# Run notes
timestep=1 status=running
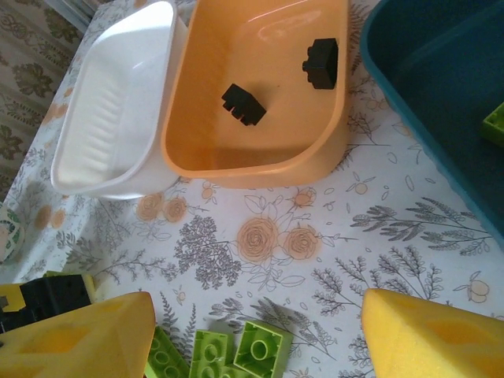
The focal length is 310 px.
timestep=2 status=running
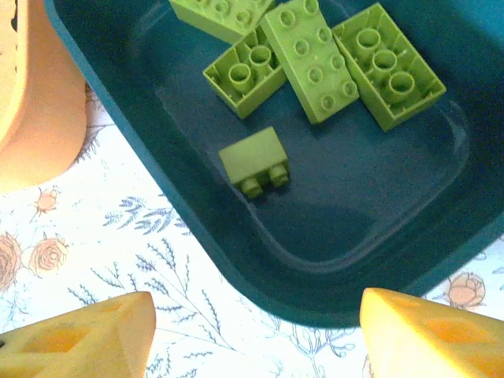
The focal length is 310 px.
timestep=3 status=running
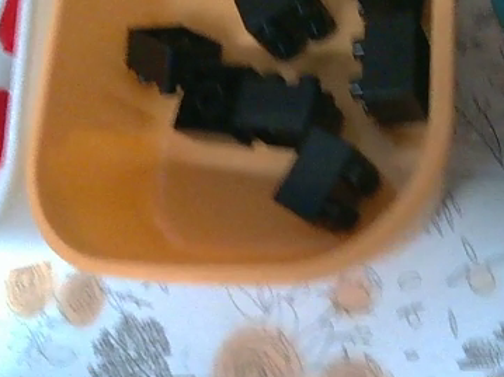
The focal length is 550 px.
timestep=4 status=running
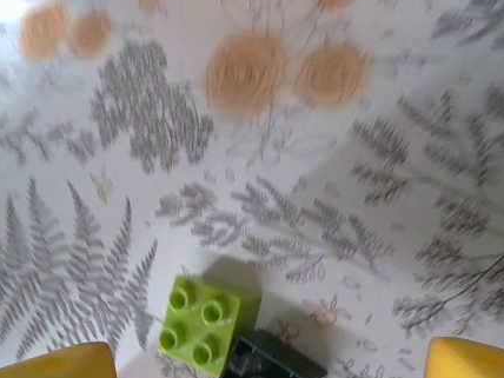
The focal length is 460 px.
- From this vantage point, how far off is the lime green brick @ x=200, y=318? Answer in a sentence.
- Seen from the camera, the lime green brick @ x=200, y=318 lies at a depth of 0.180 m.
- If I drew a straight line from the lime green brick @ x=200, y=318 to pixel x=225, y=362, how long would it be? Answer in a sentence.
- The estimated distance from pixel x=225, y=362 to the lime green brick @ x=200, y=318 is 0.020 m.
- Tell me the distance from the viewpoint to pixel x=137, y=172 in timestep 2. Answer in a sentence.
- Pixel x=137, y=172 in timestep 2 has a depth from the camera of 0.202 m.
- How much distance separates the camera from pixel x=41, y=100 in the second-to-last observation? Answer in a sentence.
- Pixel x=41, y=100 in the second-to-last observation has a depth from the camera of 0.225 m.
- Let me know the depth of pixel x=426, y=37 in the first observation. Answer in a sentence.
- Seen from the camera, pixel x=426, y=37 in the first observation lies at a depth of 0.242 m.
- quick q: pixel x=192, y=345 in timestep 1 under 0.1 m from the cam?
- no
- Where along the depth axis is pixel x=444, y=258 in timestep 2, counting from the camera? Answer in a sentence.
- Relative to the camera, pixel x=444, y=258 in timestep 2 sits at a depth of 0.107 m.
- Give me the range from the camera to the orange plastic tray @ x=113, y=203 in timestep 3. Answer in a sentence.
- The depth of the orange plastic tray @ x=113, y=203 in timestep 3 is 0.243 m.
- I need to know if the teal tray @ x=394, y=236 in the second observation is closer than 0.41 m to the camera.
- yes
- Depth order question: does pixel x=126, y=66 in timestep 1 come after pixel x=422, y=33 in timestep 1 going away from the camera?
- yes
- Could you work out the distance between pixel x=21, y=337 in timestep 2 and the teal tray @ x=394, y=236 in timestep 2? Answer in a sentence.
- Pixel x=21, y=337 in timestep 2 and the teal tray @ x=394, y=236 in timestep 2 sit about 0.161 m from each other.
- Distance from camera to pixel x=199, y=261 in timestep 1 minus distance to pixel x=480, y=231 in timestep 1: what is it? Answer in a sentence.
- The distance from the camera to pixel x=199, y=261 in timestep 1 exceeds that to pixel x=480, y=231 in timestep 1 by 0.094 m.
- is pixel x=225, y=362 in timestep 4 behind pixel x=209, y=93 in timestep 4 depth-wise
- no
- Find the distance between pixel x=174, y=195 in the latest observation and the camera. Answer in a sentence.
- Relative to the camera, pixel x=174, y=195 in the latest observation sits at a depth of 0.218 m.
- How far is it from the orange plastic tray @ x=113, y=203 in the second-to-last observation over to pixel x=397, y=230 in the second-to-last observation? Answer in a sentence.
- Between the orange plastic tray @ x=113, y=203 in the second-to-last observation and pixel x=397, y=230 in the second-to-last observation, the distance is 0.140 m.
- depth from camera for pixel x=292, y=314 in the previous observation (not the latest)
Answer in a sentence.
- The scene depth at pixel x=292, y=314 in the previous observation (not the latest) is 0.223 m.
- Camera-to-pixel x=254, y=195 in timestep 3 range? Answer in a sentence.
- The scene depth at pixel x=254, y=195 in timestep 3 is 0.241 m.
